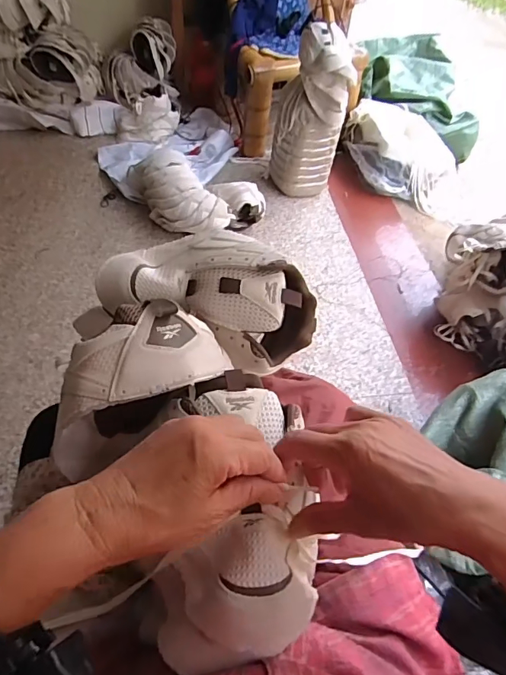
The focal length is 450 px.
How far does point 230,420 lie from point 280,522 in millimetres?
90

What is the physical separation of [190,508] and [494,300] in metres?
1.031

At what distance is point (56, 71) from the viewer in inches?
64.46

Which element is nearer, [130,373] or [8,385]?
[130,373]

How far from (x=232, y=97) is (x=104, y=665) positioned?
1693mm

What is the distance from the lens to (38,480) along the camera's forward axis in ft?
1.498

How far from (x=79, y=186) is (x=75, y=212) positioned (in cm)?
12.7

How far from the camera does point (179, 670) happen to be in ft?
0.990

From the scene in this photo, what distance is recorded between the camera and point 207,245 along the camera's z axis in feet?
1.468

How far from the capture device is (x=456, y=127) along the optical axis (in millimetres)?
1723

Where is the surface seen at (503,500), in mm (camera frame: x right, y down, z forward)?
(147, 96, 263)

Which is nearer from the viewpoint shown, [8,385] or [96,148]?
[8,385]

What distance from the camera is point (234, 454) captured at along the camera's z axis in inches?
10.38

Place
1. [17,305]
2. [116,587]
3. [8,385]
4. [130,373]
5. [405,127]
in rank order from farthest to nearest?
[405,127]
[17,305]
[8,385]
[116,587]
[130,373]

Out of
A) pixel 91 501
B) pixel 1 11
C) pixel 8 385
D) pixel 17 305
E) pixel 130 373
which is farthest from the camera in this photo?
pixel 1 11

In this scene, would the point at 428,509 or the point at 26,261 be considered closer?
the point at 428,509

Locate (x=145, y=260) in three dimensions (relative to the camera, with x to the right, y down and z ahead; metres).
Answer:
(-0.104, -0.075, 0.436)

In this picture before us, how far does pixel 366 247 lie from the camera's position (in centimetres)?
137.7

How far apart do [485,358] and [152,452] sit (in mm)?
1139

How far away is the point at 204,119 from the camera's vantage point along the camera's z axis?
1715mm

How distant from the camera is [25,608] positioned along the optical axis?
0.216 metres

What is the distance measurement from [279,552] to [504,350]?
969 millimetres

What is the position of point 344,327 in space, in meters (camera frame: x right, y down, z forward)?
(0.234, -0.024, 1.146)
